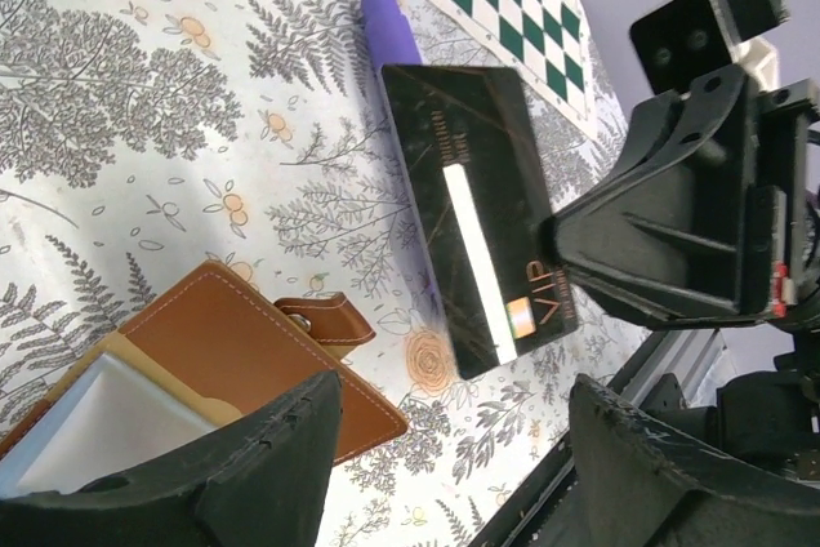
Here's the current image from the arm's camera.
Q: Suppose the image is mirrored across its vertical midline. Is the card holder seen at x=237, y=345 then left or right of centre?
A: right
Q: Sorting the image centre and the card holder seen at x=237, y=345 by x ascending, which comes first, the centre or the object?
A: the object
